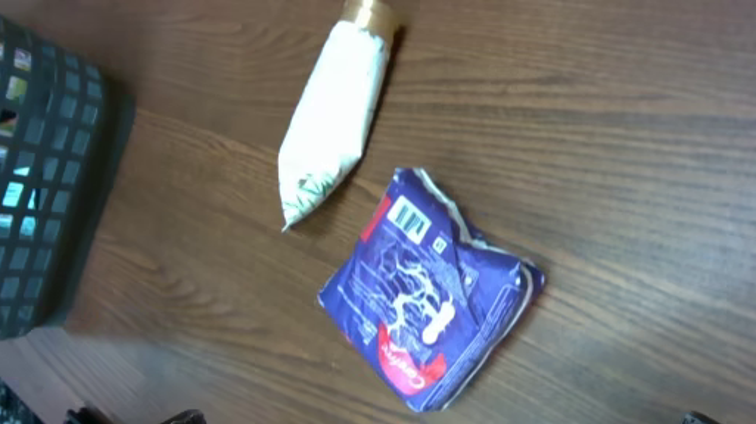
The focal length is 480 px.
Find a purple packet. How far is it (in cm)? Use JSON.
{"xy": [425, 299], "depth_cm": 31.7}
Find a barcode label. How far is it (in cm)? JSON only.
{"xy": [406, 215], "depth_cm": 33.1}
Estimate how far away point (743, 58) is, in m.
0.302
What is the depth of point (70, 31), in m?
0.678
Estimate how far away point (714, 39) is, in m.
0.310
